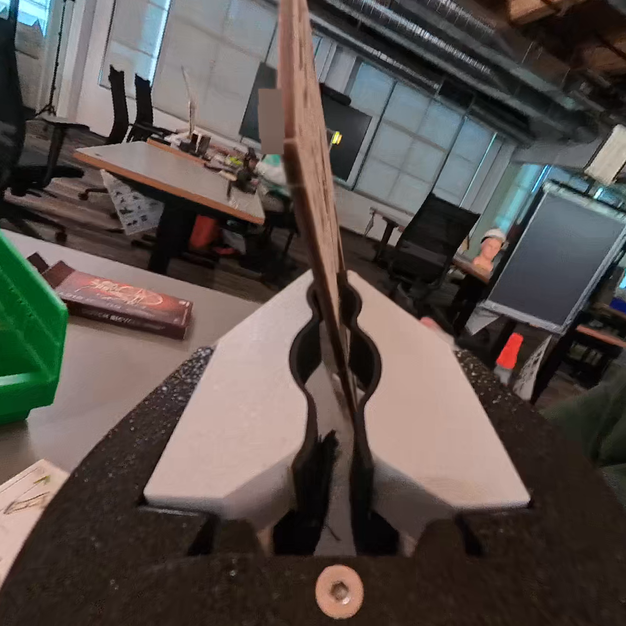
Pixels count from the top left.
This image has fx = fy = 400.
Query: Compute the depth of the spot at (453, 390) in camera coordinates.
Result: 8.3 cm
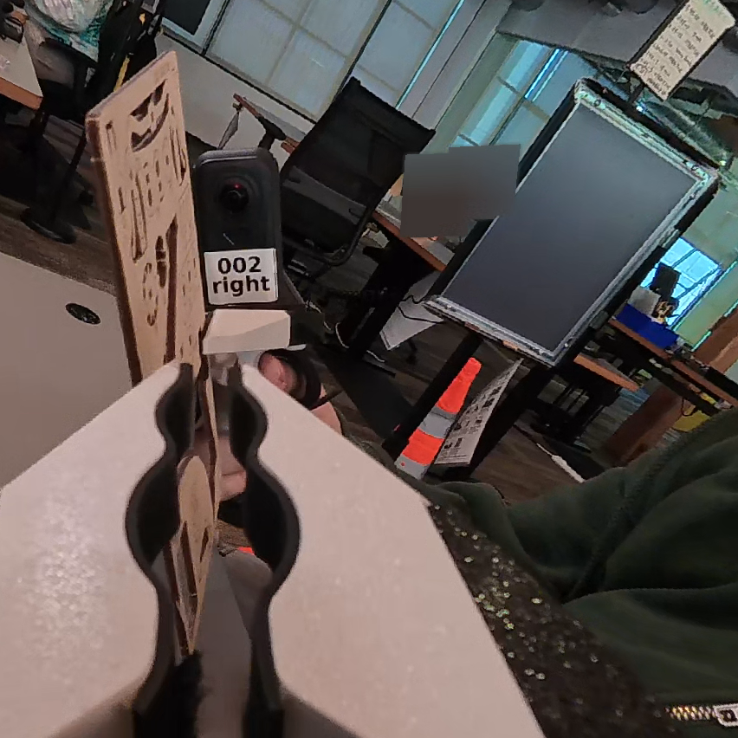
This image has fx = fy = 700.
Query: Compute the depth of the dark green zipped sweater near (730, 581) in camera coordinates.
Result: 36.7 cm
